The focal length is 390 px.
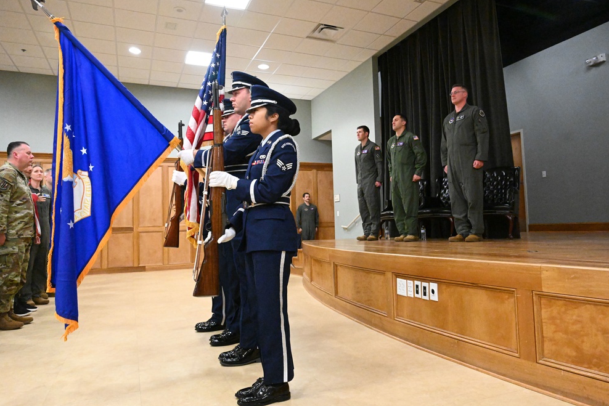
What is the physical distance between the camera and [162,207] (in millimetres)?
7719

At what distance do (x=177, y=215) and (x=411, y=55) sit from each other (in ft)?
16.3

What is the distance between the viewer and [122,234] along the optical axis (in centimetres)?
745

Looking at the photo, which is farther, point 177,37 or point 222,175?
point 177,37

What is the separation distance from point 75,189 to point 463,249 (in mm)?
2465

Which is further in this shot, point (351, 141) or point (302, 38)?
point (351, 141)

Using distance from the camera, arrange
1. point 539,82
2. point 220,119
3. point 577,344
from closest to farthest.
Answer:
point 577,344 → point 220,119 → point 539,82

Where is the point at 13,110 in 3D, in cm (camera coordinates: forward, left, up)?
(689, 514, 163)

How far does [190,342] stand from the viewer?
251 cm

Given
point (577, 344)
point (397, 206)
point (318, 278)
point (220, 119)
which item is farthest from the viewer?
point (397, 206)

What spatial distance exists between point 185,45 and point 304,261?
3.91m

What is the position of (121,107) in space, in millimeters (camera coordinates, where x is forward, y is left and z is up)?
(2033, 951, 497)

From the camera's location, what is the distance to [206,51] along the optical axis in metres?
6.33

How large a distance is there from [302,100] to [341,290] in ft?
21.2

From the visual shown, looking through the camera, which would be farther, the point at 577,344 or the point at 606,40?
the point at 606,40

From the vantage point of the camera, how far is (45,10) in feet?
5.90

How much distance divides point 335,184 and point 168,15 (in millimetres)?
4187

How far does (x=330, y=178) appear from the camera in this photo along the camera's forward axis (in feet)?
30.3

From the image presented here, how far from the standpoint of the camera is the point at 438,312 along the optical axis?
2131mm

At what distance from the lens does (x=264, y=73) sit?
730cm

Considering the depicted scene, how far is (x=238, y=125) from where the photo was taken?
218cm

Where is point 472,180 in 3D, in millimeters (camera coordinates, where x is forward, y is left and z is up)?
(3726, -1604, 218)

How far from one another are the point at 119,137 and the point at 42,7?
0.65m
